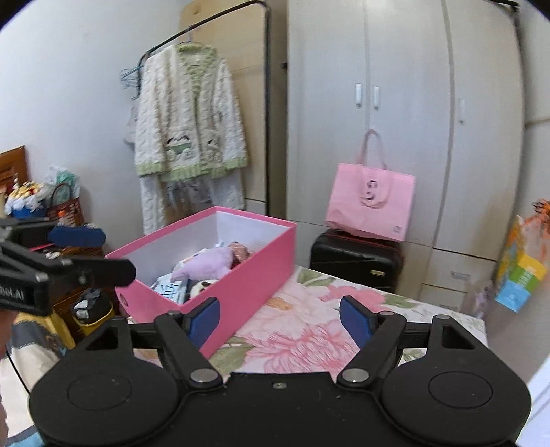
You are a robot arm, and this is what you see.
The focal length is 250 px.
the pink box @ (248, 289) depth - 14.7 in
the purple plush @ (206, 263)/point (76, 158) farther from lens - point (76, 158)
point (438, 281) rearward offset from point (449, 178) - 7.1 in
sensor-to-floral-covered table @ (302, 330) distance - 14.9 in
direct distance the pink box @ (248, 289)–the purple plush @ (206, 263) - 3.0 in
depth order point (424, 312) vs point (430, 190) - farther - point (430, 190)
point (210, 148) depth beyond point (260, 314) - 27.3 in
